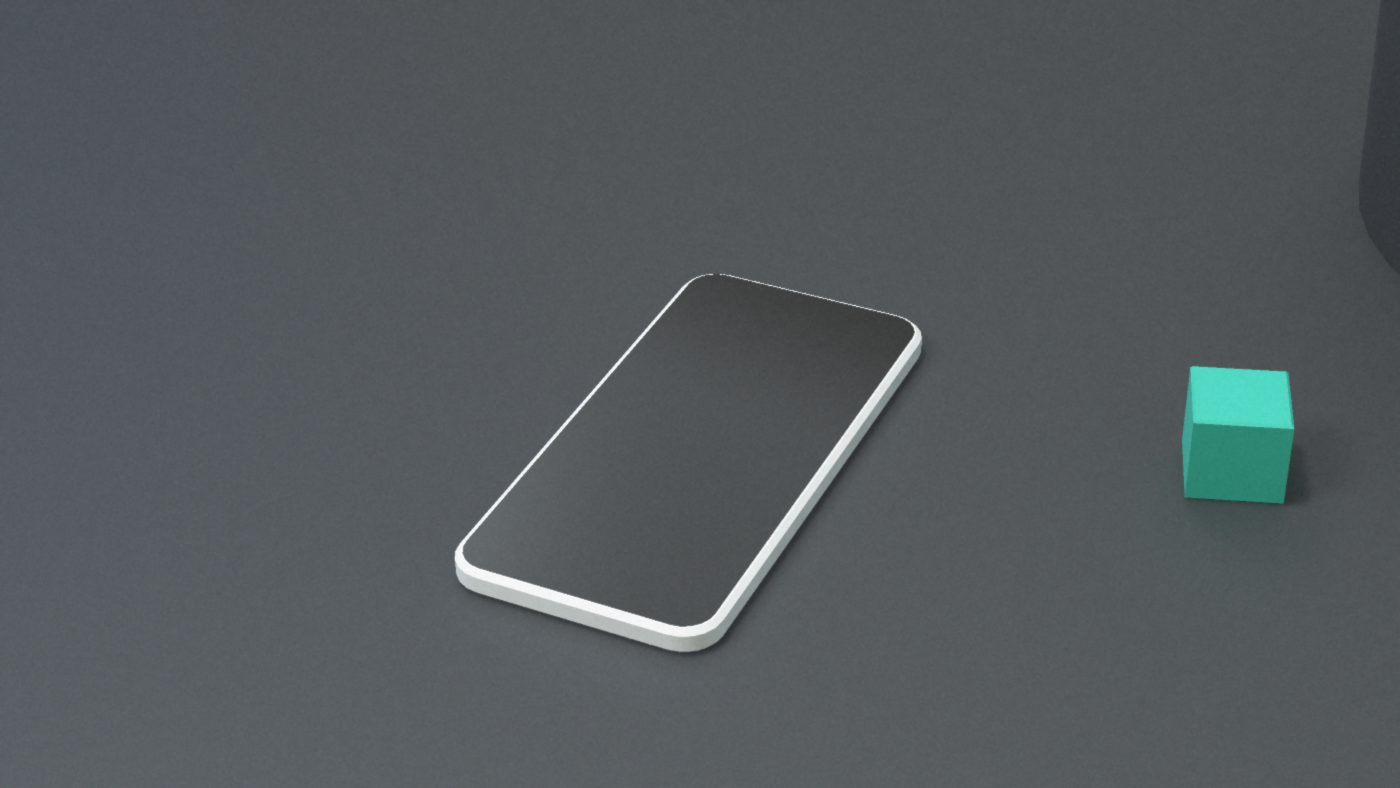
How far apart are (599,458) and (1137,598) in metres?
0.151

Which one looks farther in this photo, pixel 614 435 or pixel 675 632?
pixel 614 435

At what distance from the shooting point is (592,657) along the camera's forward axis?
2.168ft

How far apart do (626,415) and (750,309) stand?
0.211 feet

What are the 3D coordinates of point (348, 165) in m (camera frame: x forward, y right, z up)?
(0.866, -0.117, 0.076)

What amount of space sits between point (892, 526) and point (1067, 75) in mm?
266

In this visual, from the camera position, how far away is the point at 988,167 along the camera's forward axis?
0.859m

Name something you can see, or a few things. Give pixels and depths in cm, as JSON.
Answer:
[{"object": "phone", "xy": [691, 462], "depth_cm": 71.4}]

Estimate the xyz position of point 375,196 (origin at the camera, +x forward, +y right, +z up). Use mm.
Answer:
(850, -106, 65)

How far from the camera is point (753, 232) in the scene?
0.828 metres

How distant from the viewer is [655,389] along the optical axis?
743 mm

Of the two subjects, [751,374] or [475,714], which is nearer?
[475,714]

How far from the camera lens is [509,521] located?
0.694 metres

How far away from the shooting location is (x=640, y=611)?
26.08 inches

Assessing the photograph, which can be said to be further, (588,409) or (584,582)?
(588,409)

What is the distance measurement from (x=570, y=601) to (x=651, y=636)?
2.4 centimetres

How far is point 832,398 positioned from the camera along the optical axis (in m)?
0.738

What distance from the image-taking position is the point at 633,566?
677 millimetres
